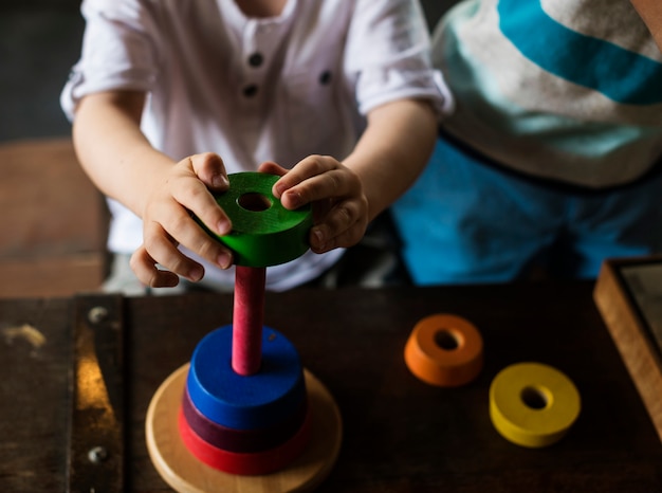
So how far away from us is the orange wooden ring near <444, 350> in this picture in centimeters? Leave out the unit.
86.8

So how far away from us is the spot at <448, 349> in this picture in centimeters? Leave out the unit.
88.6

So how far away from us is the green wooden ring near <261, 222> in this picture in centimeters? Leave out the unit.
69.2

So how far away from us is the red wooden ring near <245, 458> in this picture in centimeters? Leave out the unit.
79.0

